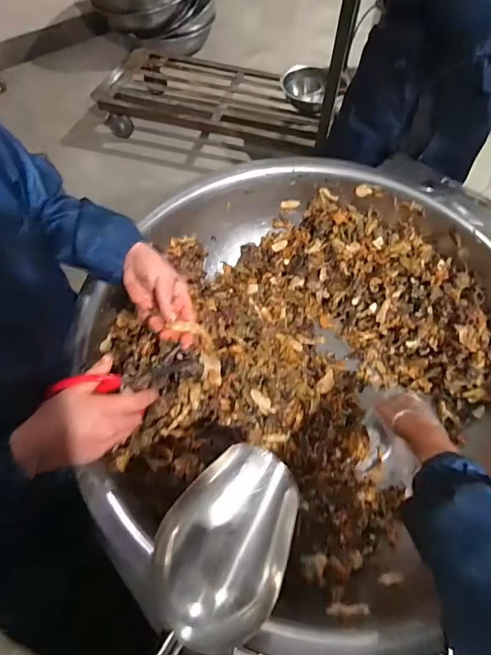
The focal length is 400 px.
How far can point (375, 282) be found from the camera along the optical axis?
789 millimetres

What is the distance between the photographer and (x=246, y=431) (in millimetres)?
612

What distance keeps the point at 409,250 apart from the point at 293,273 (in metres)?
0.235

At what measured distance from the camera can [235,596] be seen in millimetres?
444

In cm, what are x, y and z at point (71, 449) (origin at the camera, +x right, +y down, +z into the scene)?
(-18.6, 12.2, 45.6)

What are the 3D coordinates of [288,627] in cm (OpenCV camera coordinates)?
(4.8, 31.2, 48.5)

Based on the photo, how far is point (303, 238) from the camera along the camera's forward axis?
0.853 meters

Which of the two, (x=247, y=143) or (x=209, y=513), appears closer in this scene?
(x=209, y=513)

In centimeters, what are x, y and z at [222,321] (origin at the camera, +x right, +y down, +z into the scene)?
(-3.9, -2.2, 70.7)

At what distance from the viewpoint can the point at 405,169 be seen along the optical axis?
3.431 ft

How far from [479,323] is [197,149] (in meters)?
2.132

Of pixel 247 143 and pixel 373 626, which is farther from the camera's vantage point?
pixel 247 143

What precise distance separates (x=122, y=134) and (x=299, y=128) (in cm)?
110.7

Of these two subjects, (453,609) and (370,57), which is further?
(370,57)

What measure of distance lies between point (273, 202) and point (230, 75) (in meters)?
1.998

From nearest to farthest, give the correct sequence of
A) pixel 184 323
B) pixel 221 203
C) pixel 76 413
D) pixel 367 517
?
pixel 76 413 < pixel 184 323 < pixel 367 517 < pixel 221 203

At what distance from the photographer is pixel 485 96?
2.707 ft

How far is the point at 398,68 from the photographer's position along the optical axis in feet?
2.805

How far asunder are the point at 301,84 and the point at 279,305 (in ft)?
6.135

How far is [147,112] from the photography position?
87.68 inches

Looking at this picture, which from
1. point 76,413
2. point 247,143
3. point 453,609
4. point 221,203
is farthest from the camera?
point 247,143

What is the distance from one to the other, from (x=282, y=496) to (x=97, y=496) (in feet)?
0.725

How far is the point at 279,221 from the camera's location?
0.865 m
